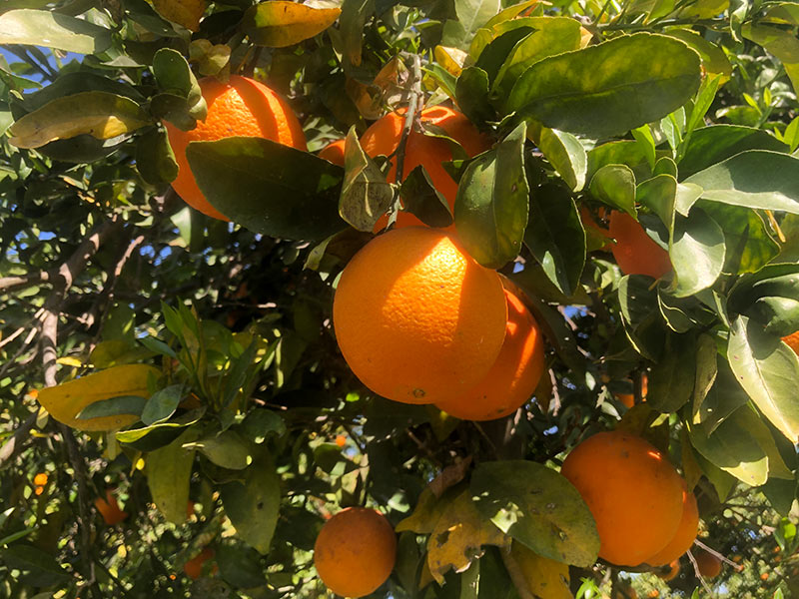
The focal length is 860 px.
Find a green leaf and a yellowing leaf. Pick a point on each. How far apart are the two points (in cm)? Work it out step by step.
Green leaf: pixel (609, 85), depth ≈ 39.1 cm
Yellowing leaf: pixel (78, 119), depth ≈ 41.7 cm
Difference in the image plane ≈ 25.1 cm
Depth difference = 41.7 − 39.1 = 2.6 cm
Straight-line distance = √(difference in the image plane² + depth difference²) = √(25.1² + 2.6²) = 25.2 cm
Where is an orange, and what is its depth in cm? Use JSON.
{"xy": [418, 316], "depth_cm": 40.1}
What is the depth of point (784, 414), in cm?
39.5
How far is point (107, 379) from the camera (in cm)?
53.4
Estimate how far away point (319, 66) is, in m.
0.540
